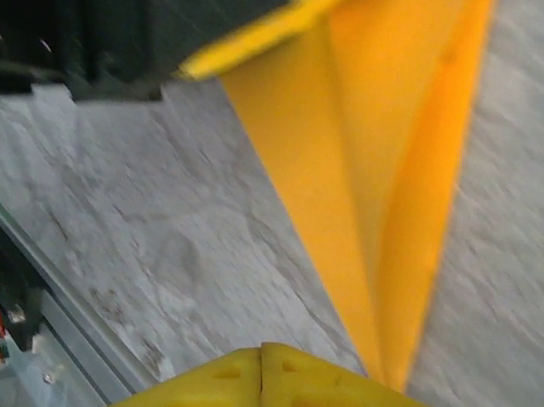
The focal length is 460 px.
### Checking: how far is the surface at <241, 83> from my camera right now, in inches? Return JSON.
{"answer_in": 6.5}

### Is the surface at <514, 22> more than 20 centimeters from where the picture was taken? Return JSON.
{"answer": false}

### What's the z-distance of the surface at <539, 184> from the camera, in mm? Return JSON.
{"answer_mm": 110}

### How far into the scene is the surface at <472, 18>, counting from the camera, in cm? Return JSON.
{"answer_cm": 11.1}

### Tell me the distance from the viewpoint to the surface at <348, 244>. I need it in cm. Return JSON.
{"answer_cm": 14.7}

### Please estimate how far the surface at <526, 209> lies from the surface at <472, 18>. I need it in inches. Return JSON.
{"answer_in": 1.9}

